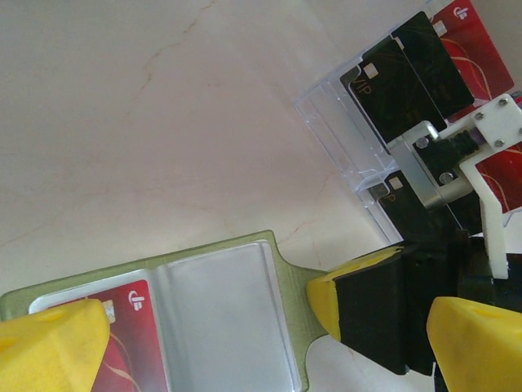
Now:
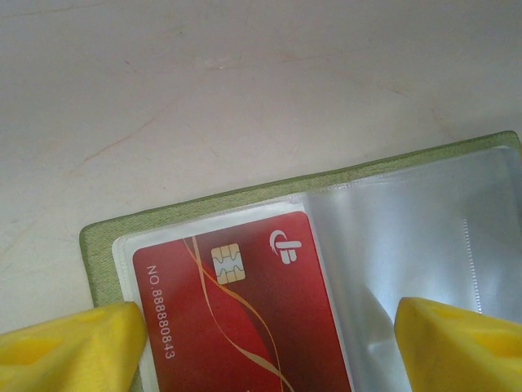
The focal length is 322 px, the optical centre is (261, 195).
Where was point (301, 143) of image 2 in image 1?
[146, 241]
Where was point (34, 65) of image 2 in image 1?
out of view
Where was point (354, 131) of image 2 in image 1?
[177, 234]
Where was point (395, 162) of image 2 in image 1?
[200, 250]
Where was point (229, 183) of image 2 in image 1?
[101, 264]
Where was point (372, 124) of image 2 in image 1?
[188, 229]
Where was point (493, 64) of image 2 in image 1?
[261, 195]
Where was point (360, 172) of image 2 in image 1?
[179, 256]
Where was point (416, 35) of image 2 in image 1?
[218, 180]
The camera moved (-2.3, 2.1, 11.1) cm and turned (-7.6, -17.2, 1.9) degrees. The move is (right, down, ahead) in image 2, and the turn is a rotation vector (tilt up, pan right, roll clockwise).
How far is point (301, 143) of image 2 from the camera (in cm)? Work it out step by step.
Same point in image 1: (146, 241)
Lens distortion: small
Without the rotation = (146, 241) rotated by (7.6, 17.2, -1.9) degrees = (249, 198)
Shift in y = 198 - 143 = 55 px
Pixels from centre = 198 - 195 = 3 px
Depth = (focal length * move down - pixels from centre * move ahead) / shift = (322 * 2.1 - 3 * 11.1) / 55 = (676.2 - 33.3) / 55 = 642.9 / 55 = 11.7 cm
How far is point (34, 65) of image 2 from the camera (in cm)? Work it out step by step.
Same point in image 1: out of view, so can't triangulate
Estimated depth ≈ 9.6 cm
